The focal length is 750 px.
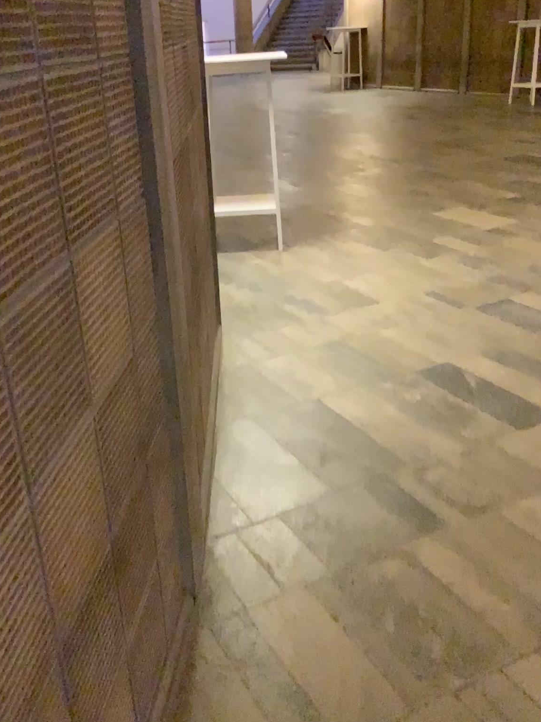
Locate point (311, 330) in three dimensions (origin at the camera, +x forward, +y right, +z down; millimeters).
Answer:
(3625, 196, -148)

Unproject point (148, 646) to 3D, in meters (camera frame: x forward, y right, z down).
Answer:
(1.57, -0.26, 0.60)

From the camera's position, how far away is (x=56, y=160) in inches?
40.9

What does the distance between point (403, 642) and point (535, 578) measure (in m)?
0.43

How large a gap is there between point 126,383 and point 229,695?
2.53 feet

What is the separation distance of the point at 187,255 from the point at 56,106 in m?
1.71

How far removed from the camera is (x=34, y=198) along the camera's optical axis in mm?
967

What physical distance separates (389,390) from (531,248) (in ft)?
6.89

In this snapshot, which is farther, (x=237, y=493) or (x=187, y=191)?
(x=187, y=191)

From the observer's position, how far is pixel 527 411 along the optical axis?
2810mm

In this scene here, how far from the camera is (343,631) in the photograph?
184 centimetres

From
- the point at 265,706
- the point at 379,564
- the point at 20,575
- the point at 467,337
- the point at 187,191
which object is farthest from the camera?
the point at 467,337

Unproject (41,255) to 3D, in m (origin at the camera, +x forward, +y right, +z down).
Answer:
(1.00, -0.31, -0.14)

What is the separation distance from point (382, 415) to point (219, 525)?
870 millimetres

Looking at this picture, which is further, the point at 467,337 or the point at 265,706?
the point at 467,337

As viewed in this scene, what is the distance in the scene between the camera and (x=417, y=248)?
4.73 meters

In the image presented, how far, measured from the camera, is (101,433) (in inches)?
49.5

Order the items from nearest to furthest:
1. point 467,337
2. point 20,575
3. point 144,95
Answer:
point 20,575 < point 144,95 < point 467,337

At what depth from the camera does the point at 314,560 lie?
2.08 meters

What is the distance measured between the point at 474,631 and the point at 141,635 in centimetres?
82

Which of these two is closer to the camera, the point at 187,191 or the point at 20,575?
the point at 20,575

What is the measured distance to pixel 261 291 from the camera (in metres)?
4.18

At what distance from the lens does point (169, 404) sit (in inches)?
68.1
